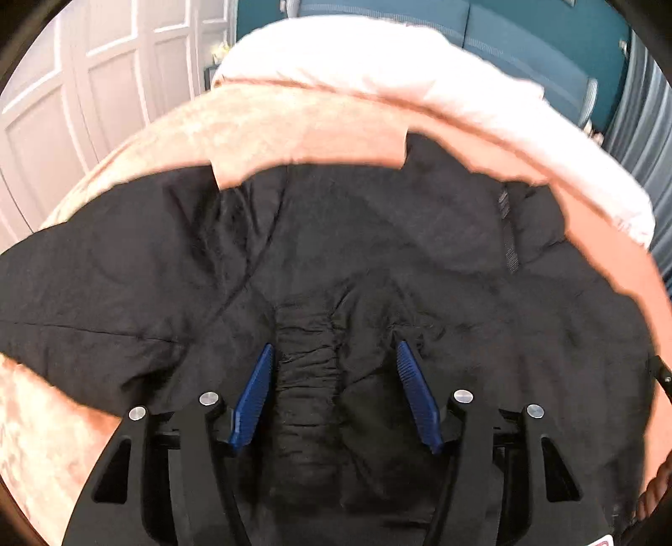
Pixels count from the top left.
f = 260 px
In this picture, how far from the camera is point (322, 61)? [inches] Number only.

18.7

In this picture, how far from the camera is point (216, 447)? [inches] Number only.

2.1

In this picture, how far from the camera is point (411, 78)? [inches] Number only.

18.1

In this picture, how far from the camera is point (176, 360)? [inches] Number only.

4.2

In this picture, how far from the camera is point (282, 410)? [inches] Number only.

4.1

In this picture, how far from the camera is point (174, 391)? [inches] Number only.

3.9

